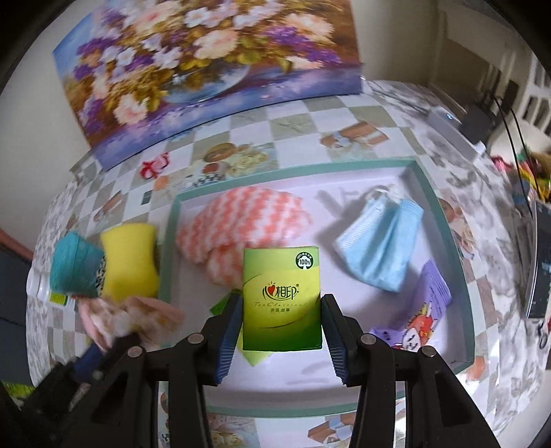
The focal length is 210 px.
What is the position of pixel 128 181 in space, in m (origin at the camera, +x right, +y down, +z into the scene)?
(-0.285, -0.116, 0.315)

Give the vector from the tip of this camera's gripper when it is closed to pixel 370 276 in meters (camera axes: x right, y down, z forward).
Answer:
(0.077, -0.007, 0.041)

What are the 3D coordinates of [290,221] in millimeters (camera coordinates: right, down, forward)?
(10, -20, 193)

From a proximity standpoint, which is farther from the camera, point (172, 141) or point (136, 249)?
point (172, 141)

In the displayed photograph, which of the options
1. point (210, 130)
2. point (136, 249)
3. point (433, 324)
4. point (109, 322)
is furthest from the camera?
point (210, 130)

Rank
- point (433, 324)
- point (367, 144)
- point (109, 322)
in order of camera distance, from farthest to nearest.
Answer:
point (367, 144) → point (433, 324) → point (109, 322)

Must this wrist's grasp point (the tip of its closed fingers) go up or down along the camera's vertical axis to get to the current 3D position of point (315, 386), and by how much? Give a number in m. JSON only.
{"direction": "down", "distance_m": 0.092}

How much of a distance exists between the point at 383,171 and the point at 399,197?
1.45 inches

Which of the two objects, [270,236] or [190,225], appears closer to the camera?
[270,236]

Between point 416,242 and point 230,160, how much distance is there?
0.843 feet

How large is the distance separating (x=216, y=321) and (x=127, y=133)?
44.7 centimetres

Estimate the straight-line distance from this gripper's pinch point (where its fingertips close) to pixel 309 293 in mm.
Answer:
22

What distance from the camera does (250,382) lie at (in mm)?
165

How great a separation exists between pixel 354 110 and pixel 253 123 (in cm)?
16.9

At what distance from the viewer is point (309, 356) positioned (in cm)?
16.7

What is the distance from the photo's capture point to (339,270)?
0.636 ft

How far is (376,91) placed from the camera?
31.2 centimetres

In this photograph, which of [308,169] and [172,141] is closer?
[308,169]

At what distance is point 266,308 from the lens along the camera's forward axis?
0.114m

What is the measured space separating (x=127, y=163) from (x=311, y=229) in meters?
0.413

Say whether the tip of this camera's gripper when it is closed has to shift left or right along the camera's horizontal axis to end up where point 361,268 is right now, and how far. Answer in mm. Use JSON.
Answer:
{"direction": "right", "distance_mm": 70}

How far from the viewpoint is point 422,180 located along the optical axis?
0.632ft

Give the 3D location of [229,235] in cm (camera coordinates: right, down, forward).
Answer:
(-4.0, -0.6, 16.6)

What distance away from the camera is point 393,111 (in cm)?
27.3

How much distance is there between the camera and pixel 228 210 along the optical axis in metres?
0.195

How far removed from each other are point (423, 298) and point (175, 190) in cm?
32.3

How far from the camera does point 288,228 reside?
7.45 inches
